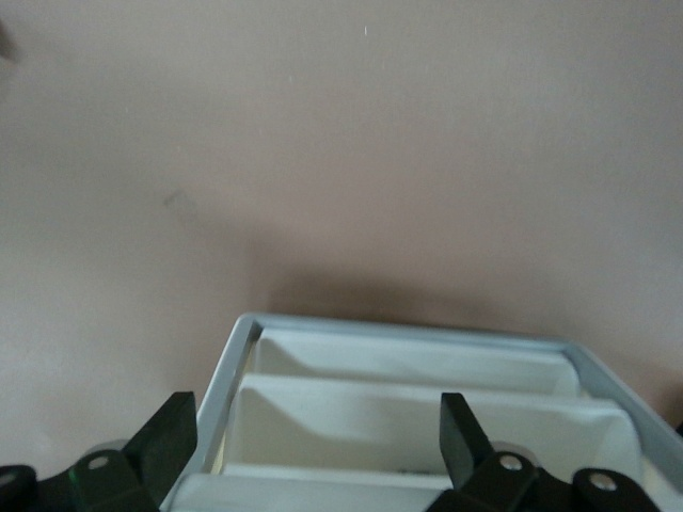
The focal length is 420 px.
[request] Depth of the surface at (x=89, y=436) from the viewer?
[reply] About 0.395 m.
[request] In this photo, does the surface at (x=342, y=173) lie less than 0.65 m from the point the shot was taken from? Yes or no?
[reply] Yes.
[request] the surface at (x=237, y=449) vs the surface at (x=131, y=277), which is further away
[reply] The surface at (x=131, y=277).
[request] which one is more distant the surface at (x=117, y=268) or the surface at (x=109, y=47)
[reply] The surface at (x=117, y=268).
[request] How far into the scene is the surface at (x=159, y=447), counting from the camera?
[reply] About 0.120 m.
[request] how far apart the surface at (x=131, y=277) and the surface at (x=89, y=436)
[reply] About 0.181 m.
